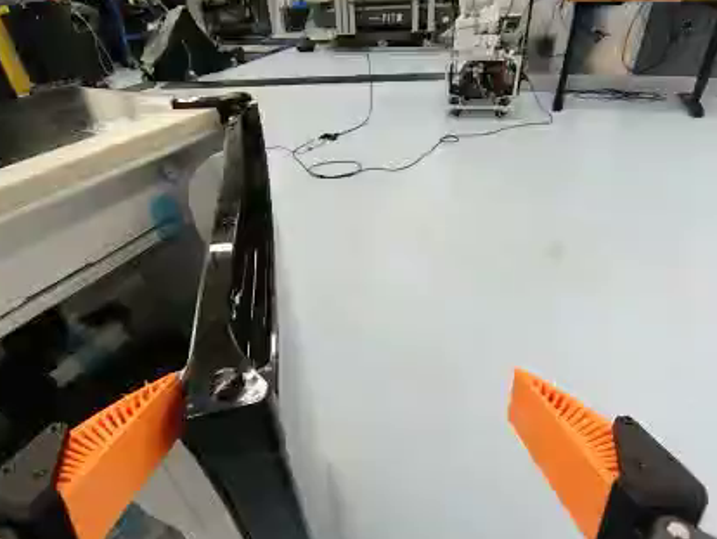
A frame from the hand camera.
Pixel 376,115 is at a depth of 3432 mm.
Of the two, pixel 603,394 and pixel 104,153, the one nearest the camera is pixel 104,153.
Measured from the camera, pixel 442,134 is 2940 mm away.
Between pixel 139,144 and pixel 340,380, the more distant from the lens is pixel 340,380.
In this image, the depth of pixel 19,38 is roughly 3465 mm.
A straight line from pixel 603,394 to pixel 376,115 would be 2874 mm long.
